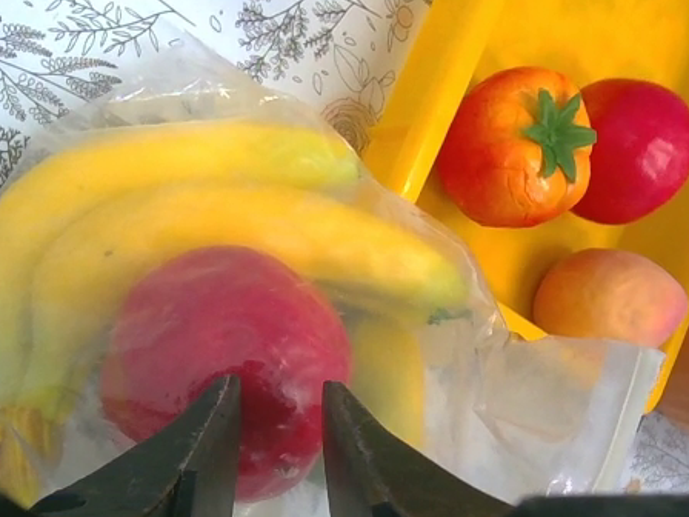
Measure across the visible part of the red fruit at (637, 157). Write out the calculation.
True span ≈ 7.6 cm
Opposite edges: (632, 221), (644, 82)
Span in pixels = sqrt((644 - 632)^2 + (221 - 82)^2) = 140 px
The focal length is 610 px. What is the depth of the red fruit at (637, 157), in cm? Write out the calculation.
Distance from the camera = focal length * true span / span in pixels = 610 * 7.6 / 140 = 33.1 cm
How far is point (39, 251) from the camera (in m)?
0.205
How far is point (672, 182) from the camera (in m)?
0.320
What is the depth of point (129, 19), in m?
0.245
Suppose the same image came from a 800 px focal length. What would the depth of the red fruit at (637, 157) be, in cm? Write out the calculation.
Distance from the camera = focal length * true span / span in pixels = 800 * 7.6 / 140 = 43.4 cm
